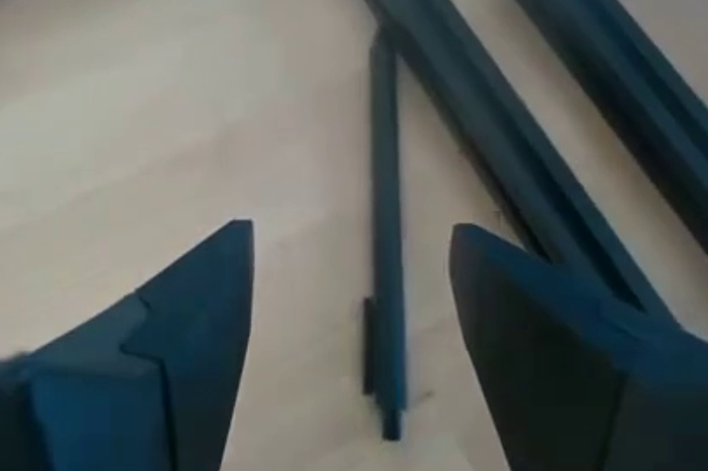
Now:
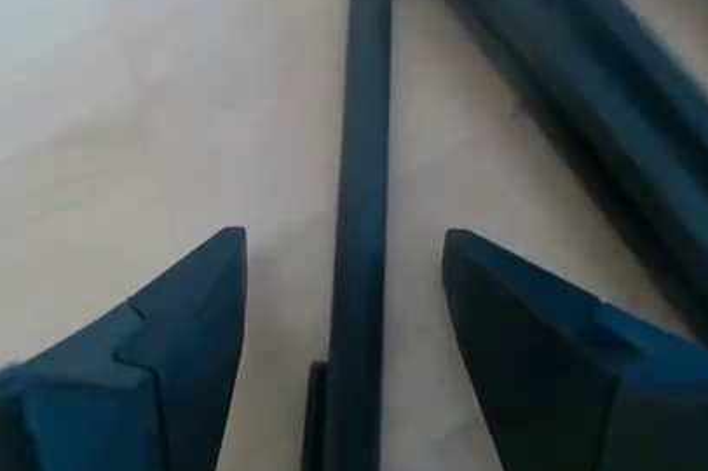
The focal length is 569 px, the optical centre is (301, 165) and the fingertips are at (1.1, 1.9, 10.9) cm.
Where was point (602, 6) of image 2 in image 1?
[507, 98]
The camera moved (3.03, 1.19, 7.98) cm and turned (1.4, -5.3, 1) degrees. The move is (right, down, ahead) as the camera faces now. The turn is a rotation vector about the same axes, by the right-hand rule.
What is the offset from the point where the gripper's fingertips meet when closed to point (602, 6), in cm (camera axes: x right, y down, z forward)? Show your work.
Same point in image 1: (507, 98)
Lens distortion: small
Corrected for the turn = (507, 98) rotated by (-1.4, 5.3, -1) degrees = (567, 106)
Disparity in y = 106 - 6 = 100 px
Pixels from centre = 106 - 165 = -59 px
Depth = (focal length × move down - pixels from centre × move ahead) / disparity = (569 × 1.19 - (-59) × 7.98) / 100 = (677.11 - (-470.82)) / 100 = 1147.93 / 100 = 11.5 cm
Right of the camera = (x - centre x) × depth / focal length = (602 - 301) × 11.5 / 569 = 6.1 cm
Down from the camera = (y - centre y) × depth / focal length = (6 - 165) × 11.5 / 569 = -3.2 cm
Offset = (right, down, depth) - fingertips = (6.1, -3.2, 11.5) - (1.1, 1.9, 10.9) = (5.0, -5.1, 0.6) cm
If I closed now, would that point be between the fingertips? no
